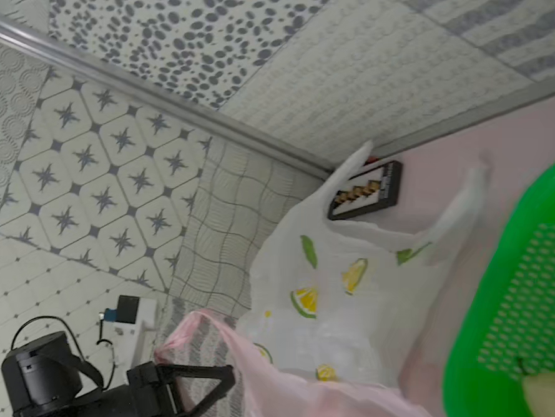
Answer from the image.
Operator: Distance of pixel (554,119) relative to pixel (550,187) (m)? Number only.
Robot: 0.173
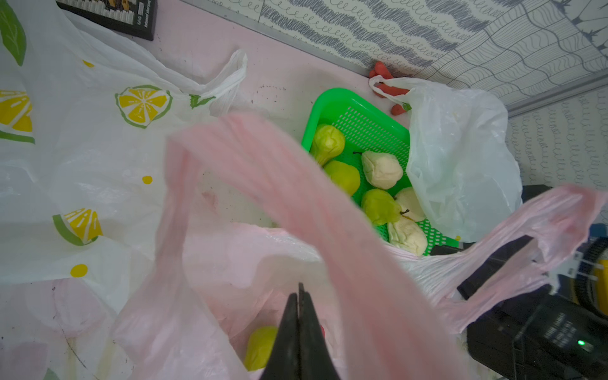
Operator: Distance of the lemon-print bag located at (98,131) relative to pixel (67,162) (m)? Number only.
Robot: 0.044
